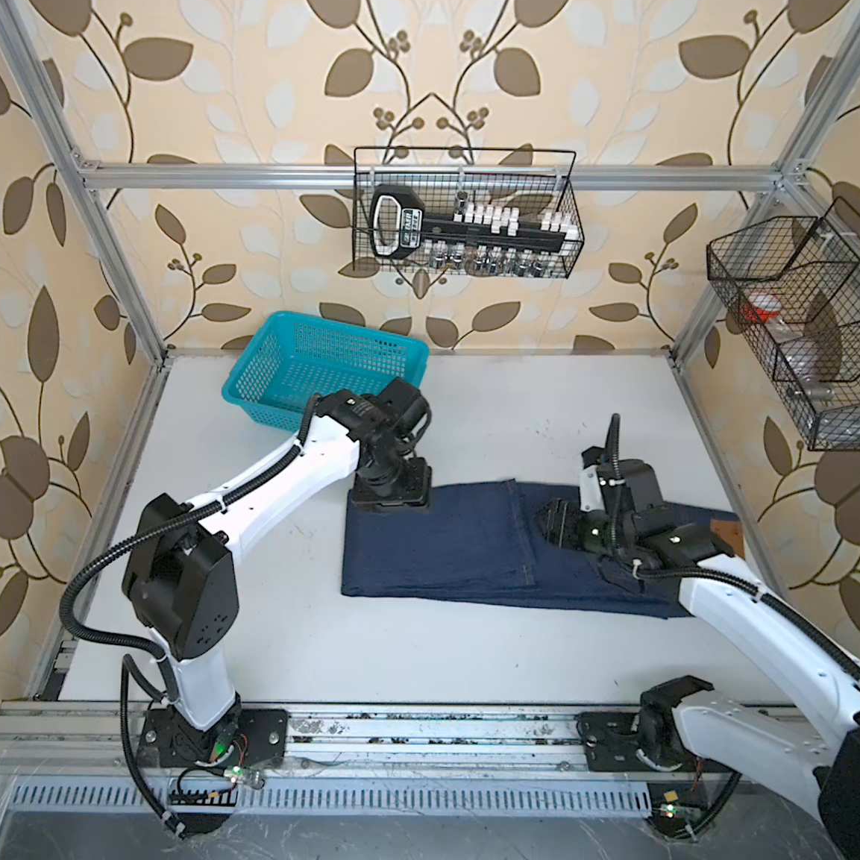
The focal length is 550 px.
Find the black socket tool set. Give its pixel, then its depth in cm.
(466, 236), 86.0 cm
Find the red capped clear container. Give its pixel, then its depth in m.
(763, 306), 0.825 m
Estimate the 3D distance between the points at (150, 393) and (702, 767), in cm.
118.5
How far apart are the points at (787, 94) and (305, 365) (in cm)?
95.9
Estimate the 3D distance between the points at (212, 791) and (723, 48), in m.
1.271
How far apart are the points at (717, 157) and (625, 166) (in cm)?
15.2
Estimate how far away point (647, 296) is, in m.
1.149
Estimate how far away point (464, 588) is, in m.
0.882
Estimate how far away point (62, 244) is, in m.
0.928
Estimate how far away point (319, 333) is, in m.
1.155
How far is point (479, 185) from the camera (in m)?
0.932
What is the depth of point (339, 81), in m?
0.831
